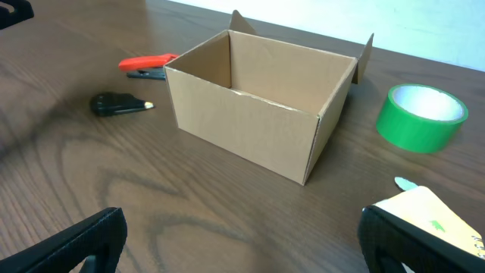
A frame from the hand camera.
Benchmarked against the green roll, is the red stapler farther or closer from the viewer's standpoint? farther
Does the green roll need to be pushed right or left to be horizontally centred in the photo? left
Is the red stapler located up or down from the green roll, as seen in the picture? up
